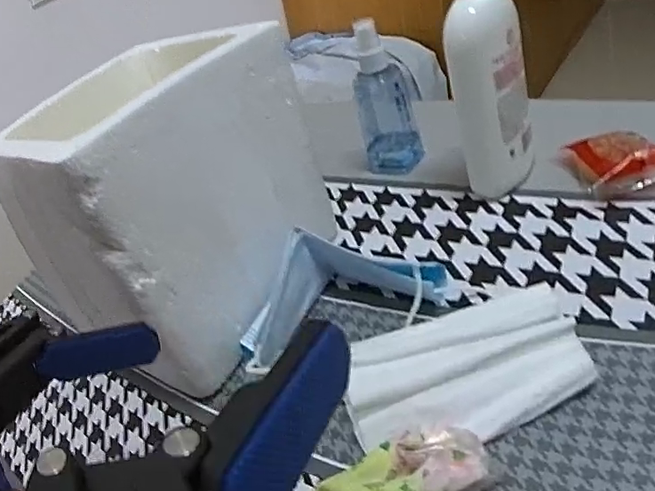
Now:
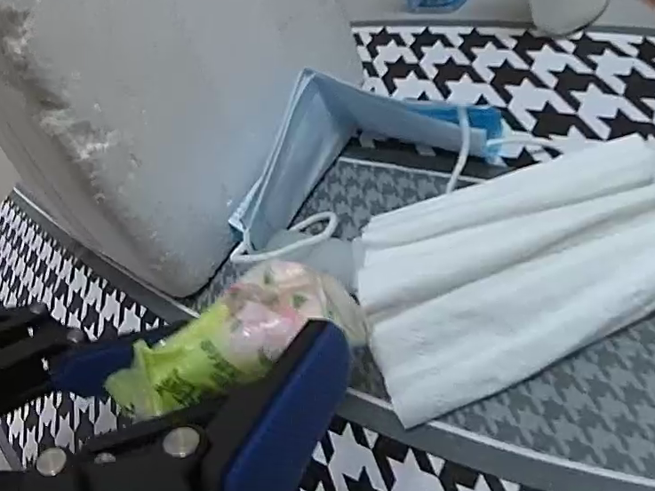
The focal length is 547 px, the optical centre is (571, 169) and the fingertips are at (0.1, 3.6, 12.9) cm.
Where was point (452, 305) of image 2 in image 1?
[415, 405]
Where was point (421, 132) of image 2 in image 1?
[385, 280]
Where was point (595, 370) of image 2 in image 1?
[512, 448]
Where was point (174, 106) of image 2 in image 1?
[201, 254]
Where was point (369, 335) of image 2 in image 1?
[356, 426]
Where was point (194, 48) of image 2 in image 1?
[214, 210]
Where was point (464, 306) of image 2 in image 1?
[423, 405]
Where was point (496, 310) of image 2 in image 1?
[446, 407]
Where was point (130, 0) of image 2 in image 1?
[169, 172]
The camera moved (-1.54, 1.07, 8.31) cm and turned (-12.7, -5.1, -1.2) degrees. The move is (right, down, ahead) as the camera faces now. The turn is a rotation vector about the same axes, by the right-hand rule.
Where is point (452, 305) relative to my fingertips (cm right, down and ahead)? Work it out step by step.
Same point in image 1: (415, 405)
Lens distortion: too large to triangulate
Depth ≈ 16.6 cm
Right of the camera ≈ -3.7 cm
Down from the camera ≈ 4.3 cm
Offset = (right, down, depth) - fingertips = (-3.7, 4.3, 16.6) - (0.1, 3.6, 12.9) = (-3.8, 0.7, 3.7) cm
Between the fingers? no
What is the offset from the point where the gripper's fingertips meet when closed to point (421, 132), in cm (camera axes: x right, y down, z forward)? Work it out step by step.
Same point in image 1: (385, 280)
Lens distortion: too large to triangulate
Depth ≈ 23.5 cm
Right of the camera ≈ -6.6 cm
Down from the camera ≈ -1.6 cm
Offset = (right, down, depth) - fingertips = (-6.6, -1.6, 23.5) - (0.1, 3.6, 12.9) = (-6.7, -5.2, 10.6) cm
Between the fingers? no
